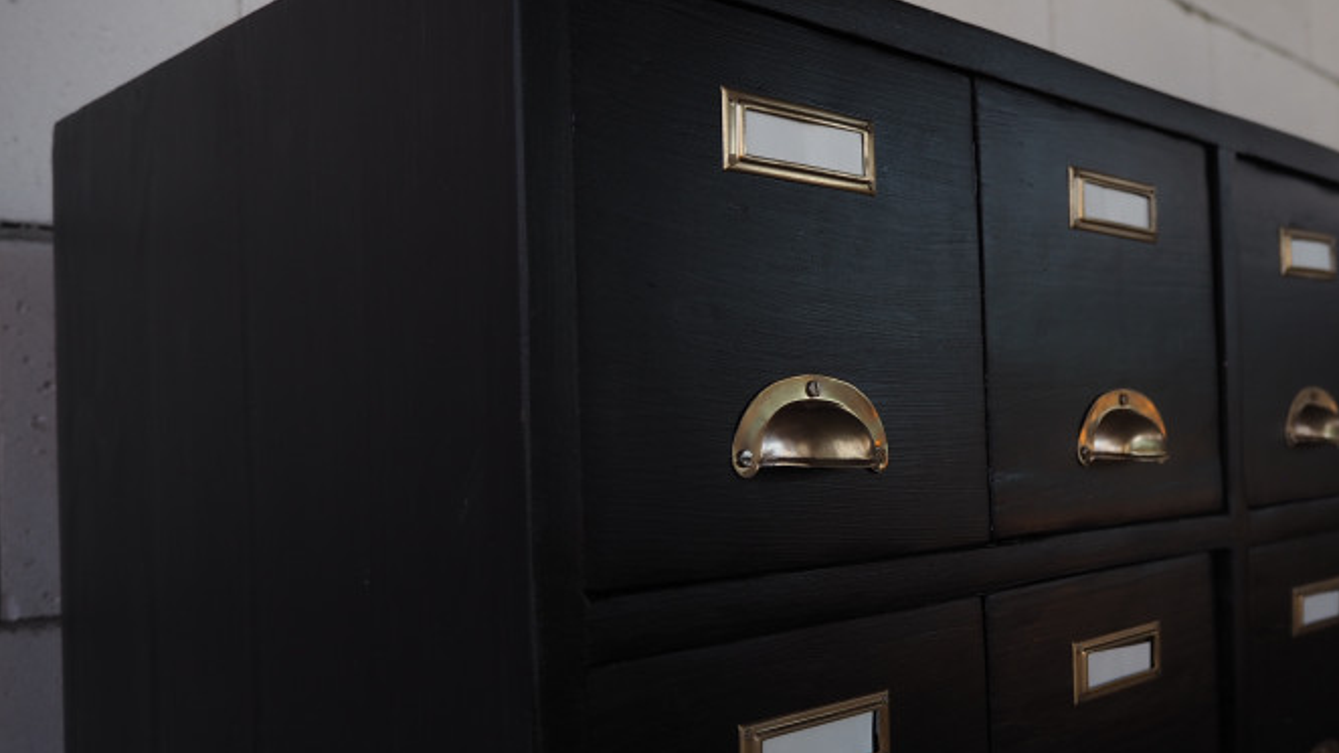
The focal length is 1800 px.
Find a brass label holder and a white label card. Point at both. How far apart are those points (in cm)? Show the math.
Brass label holder: at (797, 142), depth ≈ 84.6 cm
White label card: at (804, 144), depth ≈ 84.9 cm
Difference across the image ≈ 0.3 cm
Depth difference = 84.9 − 84.6 = 0.3 cm
Distance = √(difference across the image² + depth difference²) = √(0.3² + 0.3²) = 0.4 cm
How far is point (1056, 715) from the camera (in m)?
0.985
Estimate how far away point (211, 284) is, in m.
0.922
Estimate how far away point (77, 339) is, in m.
1.024
